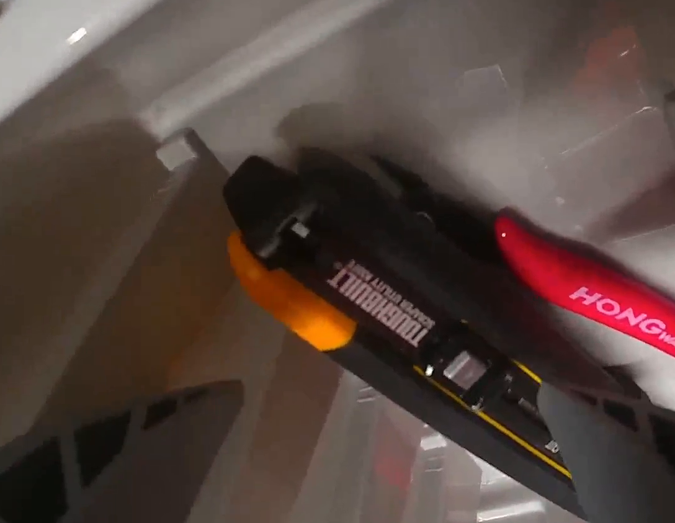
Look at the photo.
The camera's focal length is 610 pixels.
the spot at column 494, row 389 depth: 148 millimeters
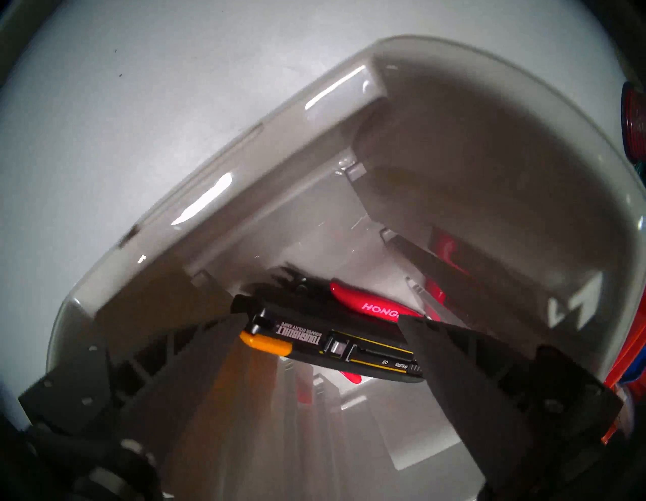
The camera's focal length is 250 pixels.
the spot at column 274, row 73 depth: 108 millimeters
